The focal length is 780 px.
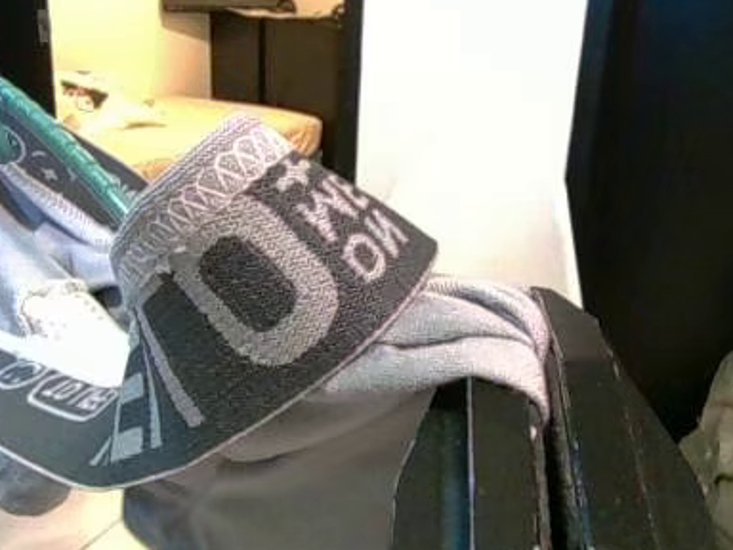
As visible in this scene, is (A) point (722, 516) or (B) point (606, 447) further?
(A) point (722, 516)

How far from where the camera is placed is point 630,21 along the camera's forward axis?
3.256ft

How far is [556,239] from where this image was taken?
40.17 inches

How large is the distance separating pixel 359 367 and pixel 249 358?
0.043ft

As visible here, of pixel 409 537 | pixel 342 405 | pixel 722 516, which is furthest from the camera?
pixel 722 516

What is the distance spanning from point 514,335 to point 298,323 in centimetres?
2.5

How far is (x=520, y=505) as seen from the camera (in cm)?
7.1

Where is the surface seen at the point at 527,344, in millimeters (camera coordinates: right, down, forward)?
(18, 8, 85)

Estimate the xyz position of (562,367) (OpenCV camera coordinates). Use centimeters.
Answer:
(2.1, 1.0, 8.1)

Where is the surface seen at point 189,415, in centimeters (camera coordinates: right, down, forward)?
(-2.0, 1.6, 9.4)

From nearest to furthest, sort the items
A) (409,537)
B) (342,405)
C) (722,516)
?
(409,537) → (342,405) → (722,516)

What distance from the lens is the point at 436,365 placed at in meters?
0.083

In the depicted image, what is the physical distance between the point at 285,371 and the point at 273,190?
21 mm

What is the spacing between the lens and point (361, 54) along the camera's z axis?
1148 mm

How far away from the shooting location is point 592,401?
0.250 feet

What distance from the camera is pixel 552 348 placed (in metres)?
0.084

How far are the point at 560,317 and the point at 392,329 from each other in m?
0.022

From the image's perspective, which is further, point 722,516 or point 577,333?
point 722,516

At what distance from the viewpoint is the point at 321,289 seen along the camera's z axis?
0.292ft

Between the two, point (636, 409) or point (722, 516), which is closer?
point (636, 409)

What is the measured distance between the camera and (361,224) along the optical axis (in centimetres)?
9.4
